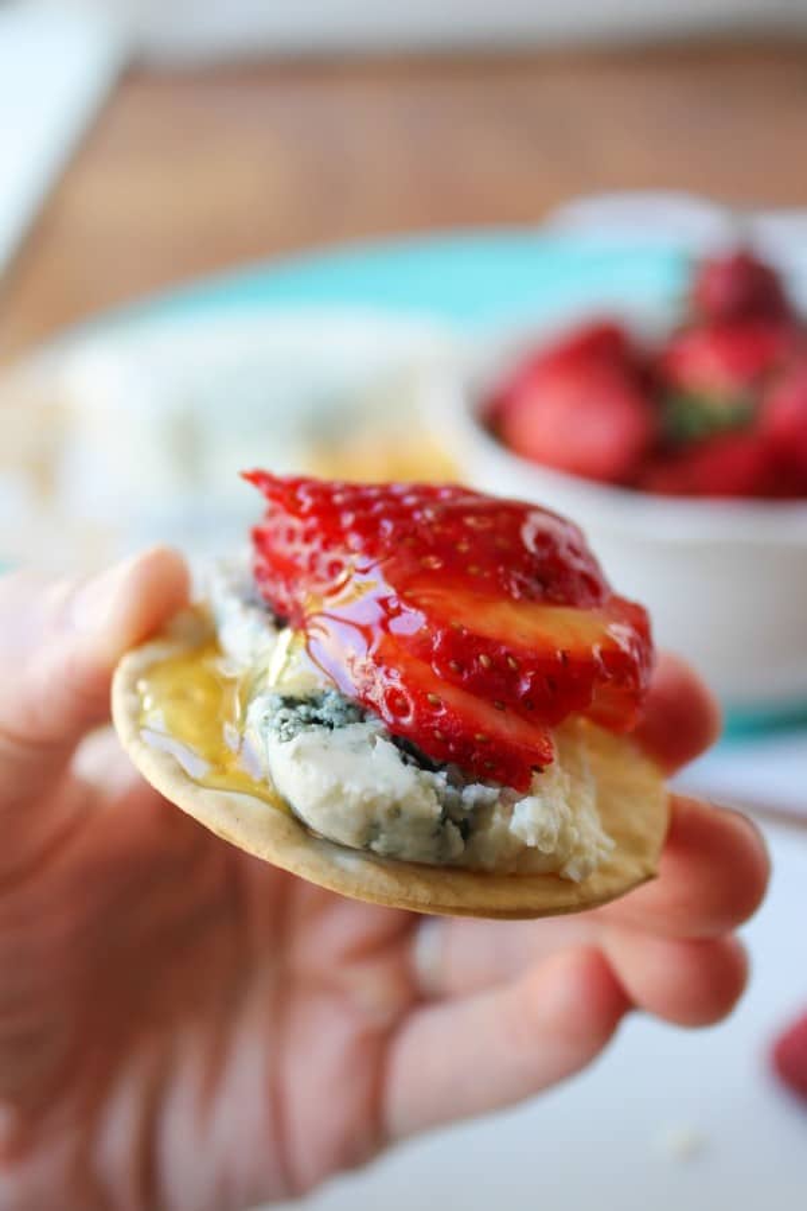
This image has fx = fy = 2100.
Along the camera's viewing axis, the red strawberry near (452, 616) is 23.2cm out.
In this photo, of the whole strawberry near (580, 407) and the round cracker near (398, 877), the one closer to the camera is the round cracker.
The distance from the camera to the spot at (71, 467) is 51.8cm.
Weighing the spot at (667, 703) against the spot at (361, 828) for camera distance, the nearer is the spot at (361, 828).
